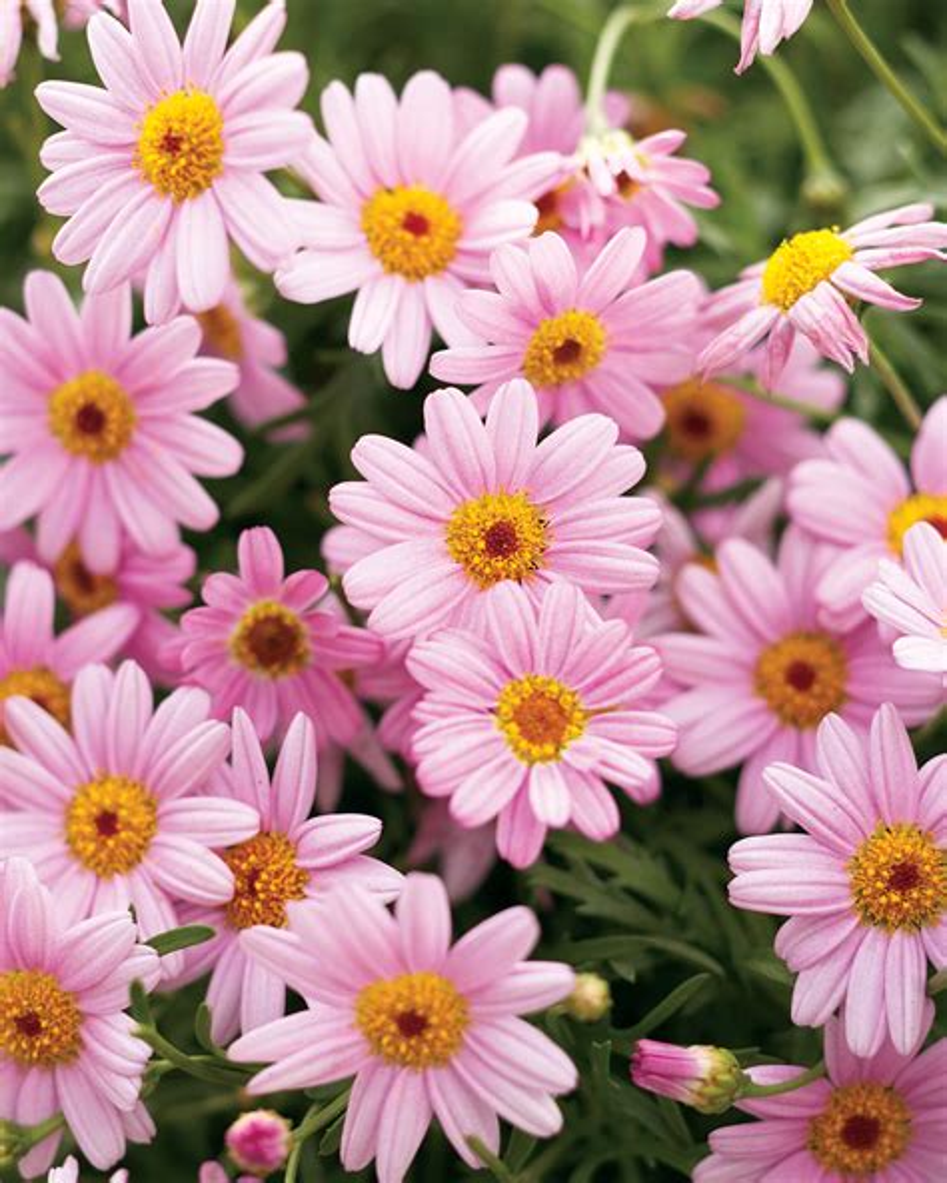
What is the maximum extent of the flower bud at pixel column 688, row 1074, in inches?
About 0.7 inches.

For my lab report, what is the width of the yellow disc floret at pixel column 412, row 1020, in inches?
0.6 inches, roughly.

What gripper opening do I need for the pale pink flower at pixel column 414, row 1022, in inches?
Best guess: 2.0 inches.

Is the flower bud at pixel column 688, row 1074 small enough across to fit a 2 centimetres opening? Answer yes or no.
yes

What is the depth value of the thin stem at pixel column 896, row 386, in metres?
Approximately 0.417 metres.

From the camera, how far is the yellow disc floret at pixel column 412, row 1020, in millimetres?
Maybe 353 millimetres.

